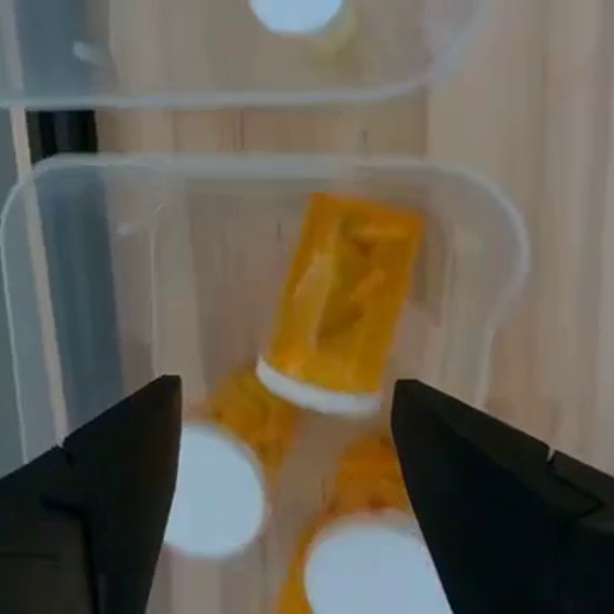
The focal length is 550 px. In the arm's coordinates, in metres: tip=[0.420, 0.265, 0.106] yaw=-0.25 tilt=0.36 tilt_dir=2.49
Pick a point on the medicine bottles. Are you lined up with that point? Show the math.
Medicine bottles: at (345, 304)
Spot straight below the gripper: (348, 337)
Offset right in the image ~ -0.001 m
Offset up in the image ~ 0.009 m
Image right, in the arm's axes = (cos(yaw), sin(yaw)) = (cos(-0.25), sin(-0.25)) = (0.969, -0.247)
Image up, in the arm's axes = (-sin(yaw), cos(yaw)) = (0.247, 0.969)
Move = offset right * image right + offset up * image up = -0.001 * (0.969, -0.247) + 0.009 * (0.247, 0.969) = (0.001, 0.009) m
New position = tip + move = (0.420, 0.265) + (0.001, 0.009) = (0.421, 0.274) m
Distance to move = sqrt(0.001**2 + 0.009**2) = 0.009 m
Lined up (within 0.02 m)? 0.009 < 0.02, so yes
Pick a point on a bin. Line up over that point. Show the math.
Bin: at (31, 307)
Spot straight below the gripper: (348, 337)
Offset right in the image ~ -0.142 m
Offset up in the image ~ -0.006 m, after correcting for the viewing angle (in raw pixels, the point is above the landing spot)
Image right, in the arm's axes = (cos(yaw), sin(yaw)) = (cos(-0.25), sin(-0.25)) = (0.969, -0.247)
Image up, in the arm's axes = (-sin(yaw), cos(yaw)) = (0.247, 0.969)
Move = offset right * image right + offset up * image up = -0.142 * (0.969, -0.247) + (-0.006) * (0.247, 0.969) = (-0.139, 0.029) m
New position = tip + move = (0.420, 0.265) + (-0.139, 0.029) = (0.281, 0.294) m
Distance to move = sqrt((-0.139)**2 + 0.029**2) = 0.142 m
Lined up to begin with (within 0.02 m)? 0.142 >= 0.02, so no
